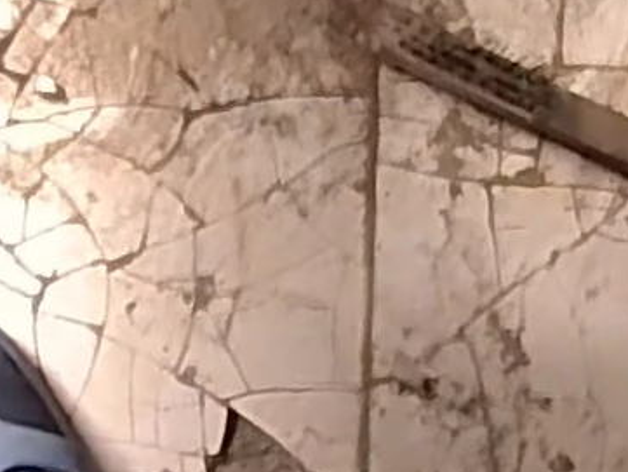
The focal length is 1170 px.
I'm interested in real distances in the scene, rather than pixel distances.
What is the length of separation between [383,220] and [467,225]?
0.052m

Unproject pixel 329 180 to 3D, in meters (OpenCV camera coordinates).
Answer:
(0.010, -0.034, 0.706)

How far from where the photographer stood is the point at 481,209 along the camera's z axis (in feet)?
2.329

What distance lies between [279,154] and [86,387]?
0.581 feet

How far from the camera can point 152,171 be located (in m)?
0.701

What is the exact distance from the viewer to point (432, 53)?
0.697 meters

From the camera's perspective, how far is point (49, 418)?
66.3 centimetres

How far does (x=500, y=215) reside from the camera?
0.711 meters

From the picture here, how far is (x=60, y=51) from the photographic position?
701 mm

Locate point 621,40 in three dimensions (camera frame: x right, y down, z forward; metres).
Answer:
(0.194, -0.123, 0.726)

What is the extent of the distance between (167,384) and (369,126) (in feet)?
0.641

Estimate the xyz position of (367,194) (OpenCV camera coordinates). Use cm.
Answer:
(3.3, -2.5, 70.6)

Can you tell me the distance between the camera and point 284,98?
70.9 cm

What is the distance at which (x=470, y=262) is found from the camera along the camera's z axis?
0.706 m

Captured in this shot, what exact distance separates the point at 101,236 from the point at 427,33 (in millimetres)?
227

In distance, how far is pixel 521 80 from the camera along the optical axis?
692 mm

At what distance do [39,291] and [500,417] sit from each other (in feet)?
0.923

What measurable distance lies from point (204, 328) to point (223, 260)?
0.041 metres
